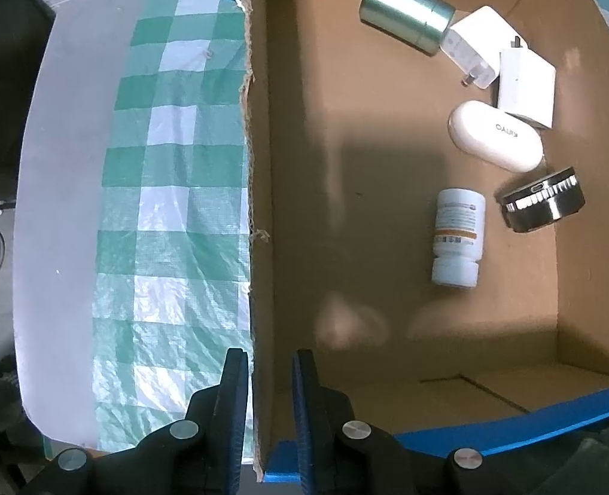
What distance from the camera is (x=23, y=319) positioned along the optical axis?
0.209m

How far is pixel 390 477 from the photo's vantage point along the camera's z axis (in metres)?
0.062

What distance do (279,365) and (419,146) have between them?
0.172m

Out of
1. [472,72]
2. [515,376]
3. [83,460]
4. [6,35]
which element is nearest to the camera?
[83,460]

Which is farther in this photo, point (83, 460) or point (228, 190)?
point (228, 190)

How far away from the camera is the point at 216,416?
0.274ft

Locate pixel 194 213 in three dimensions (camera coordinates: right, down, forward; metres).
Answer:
(-0.069, -0.022, 0.225)

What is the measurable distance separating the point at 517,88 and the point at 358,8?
137mm

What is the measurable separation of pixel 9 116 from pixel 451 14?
2.615ft

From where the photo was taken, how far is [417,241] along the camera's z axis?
0.756ft

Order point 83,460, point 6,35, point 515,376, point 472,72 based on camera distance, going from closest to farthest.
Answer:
point 83,460 < point 515,376 < point 472,72 < point 6,35

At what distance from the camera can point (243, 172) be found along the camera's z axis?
23.0 centimetres

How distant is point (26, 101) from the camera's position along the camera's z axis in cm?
59.6

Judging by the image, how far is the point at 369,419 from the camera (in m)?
0.156

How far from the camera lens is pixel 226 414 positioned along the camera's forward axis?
0.084m

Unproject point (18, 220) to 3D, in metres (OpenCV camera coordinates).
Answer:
(-0.216, -0.023, 0.216)

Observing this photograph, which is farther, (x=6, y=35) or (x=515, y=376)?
(x=6, y=35)

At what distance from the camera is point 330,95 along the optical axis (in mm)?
237

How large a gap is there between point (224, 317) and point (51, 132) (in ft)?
0.648

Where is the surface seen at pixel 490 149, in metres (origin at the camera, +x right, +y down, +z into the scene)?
(0.126, -0.066, 0.218)

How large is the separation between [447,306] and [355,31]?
0.210 m

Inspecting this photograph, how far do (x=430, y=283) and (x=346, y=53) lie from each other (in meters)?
0.172
